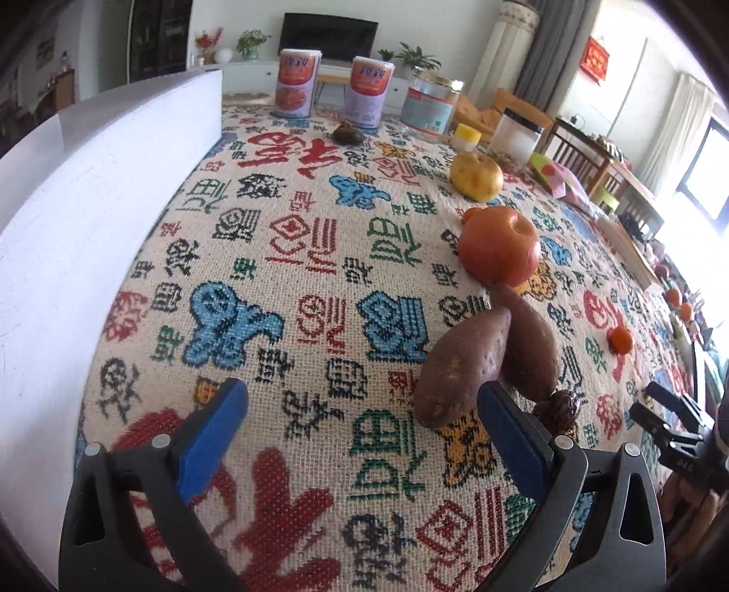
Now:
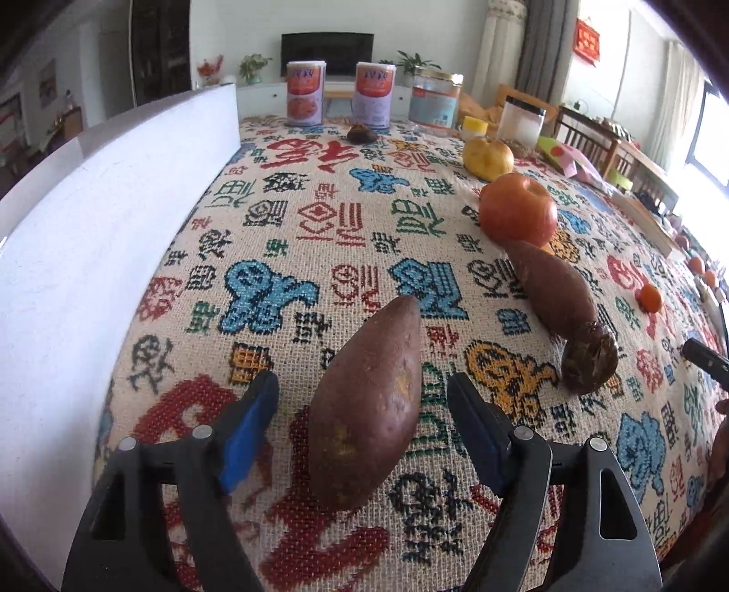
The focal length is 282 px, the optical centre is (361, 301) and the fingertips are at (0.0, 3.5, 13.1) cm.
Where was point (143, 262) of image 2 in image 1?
[114, 268]
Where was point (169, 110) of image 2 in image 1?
[153, 100]
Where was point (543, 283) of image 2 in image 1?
[514, 333]
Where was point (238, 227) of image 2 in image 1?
[207, 238]
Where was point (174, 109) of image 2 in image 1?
[158, 98]
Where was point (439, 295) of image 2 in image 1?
[405, 336]
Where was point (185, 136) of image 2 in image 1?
[161, 131]
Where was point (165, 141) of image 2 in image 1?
[145, 135]
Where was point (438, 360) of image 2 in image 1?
[396, 408]
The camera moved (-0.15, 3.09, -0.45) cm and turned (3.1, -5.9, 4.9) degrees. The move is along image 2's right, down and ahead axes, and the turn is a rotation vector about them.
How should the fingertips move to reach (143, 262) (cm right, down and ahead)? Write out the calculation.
In image 1: (114, 268)
Lens distortion: too large to triangulate
Depth by eye ≈ 14.4 cm
Right of the camera ≈ -14.3 cm
Down from the camera ≈ -2.6 cm
Offset = (right, down, depth) - fingertips = (-14.3, -2.6, 14.4) - (0.0, 3.5, 13.1) = (-14.3, -6.1, 1.3) cm
Between the fingers? no
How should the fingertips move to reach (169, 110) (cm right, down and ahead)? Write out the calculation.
In image 1: (153, 100)
Lens distortion: too large to triangulate
Depth by eye ≈ 13.8 cm
Right of the camera ≈ -14.5 cm
Down from the camera ≈ -14.5 cm
Offset = (right, down, depth) - fingertips = (-14.5, -14.5, 13.8) - (0.0, 3.5, 13.1) = (-14.5, -18.0, 0.7) cm
Between the fingers? no
